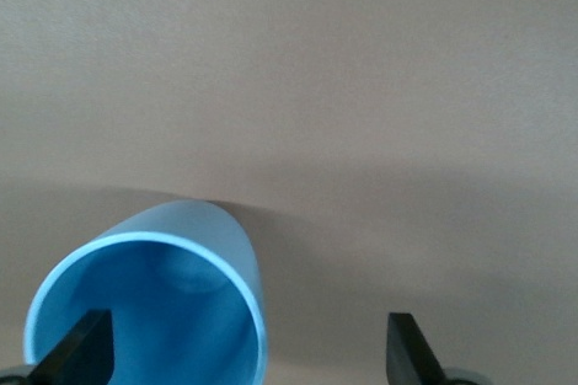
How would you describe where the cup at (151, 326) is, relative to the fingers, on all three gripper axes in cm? Left by 5.2 centimetres, down by 3.0 centimetres, forward by 5.7 centimetres
